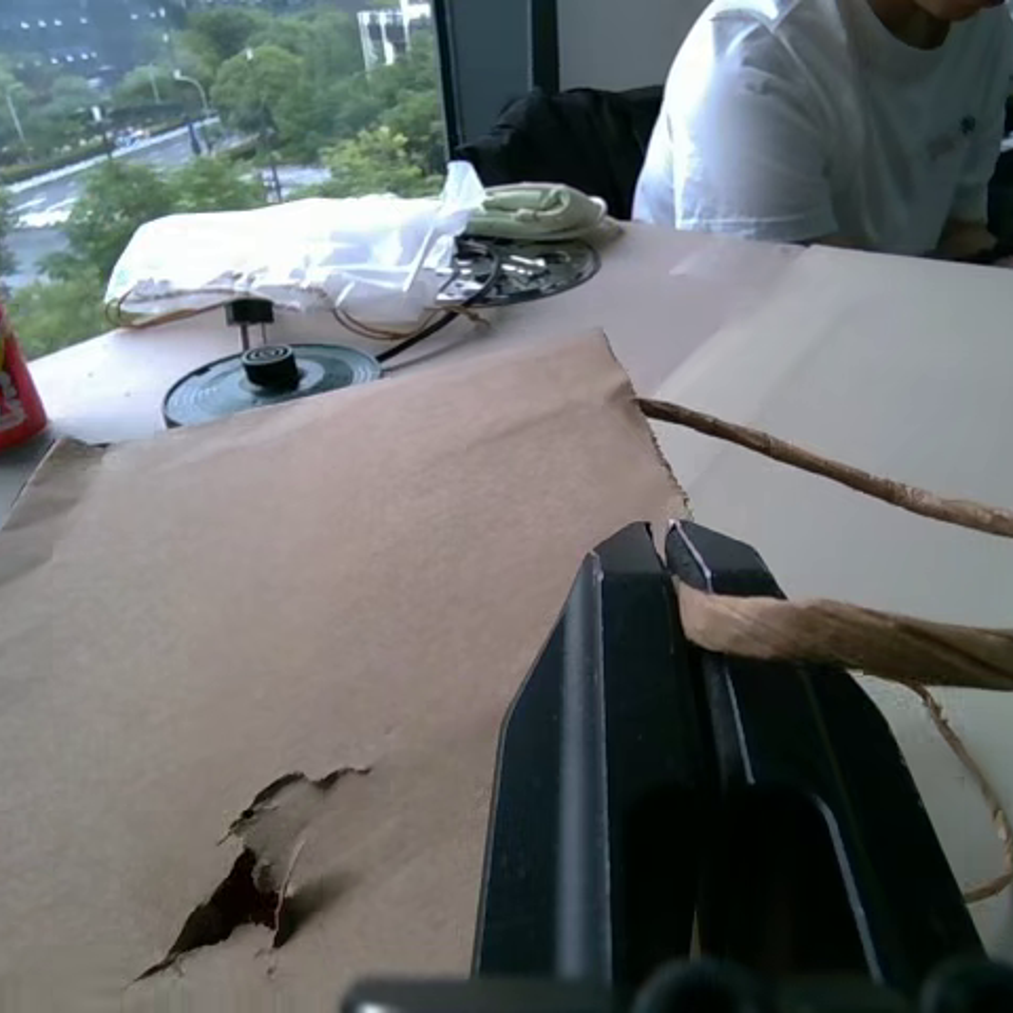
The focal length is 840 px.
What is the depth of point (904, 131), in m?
0.870
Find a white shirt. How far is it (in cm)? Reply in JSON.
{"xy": [807, 125], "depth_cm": 82.9}
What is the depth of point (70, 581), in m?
0.158
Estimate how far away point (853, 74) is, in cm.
82.9
